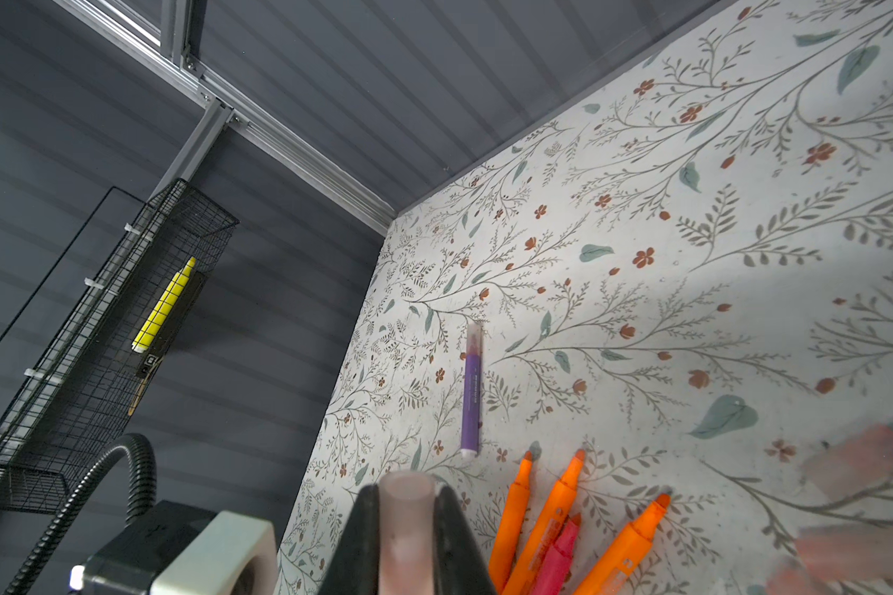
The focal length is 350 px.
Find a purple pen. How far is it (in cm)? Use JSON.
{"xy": [474, 331], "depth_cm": 39.4}
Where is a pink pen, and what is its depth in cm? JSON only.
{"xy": [555, 566], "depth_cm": 23.0}
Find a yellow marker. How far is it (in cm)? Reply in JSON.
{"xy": [179, 280], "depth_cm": 44.5}
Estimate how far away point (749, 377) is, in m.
0.20
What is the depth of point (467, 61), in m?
0.47
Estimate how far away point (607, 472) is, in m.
0.24
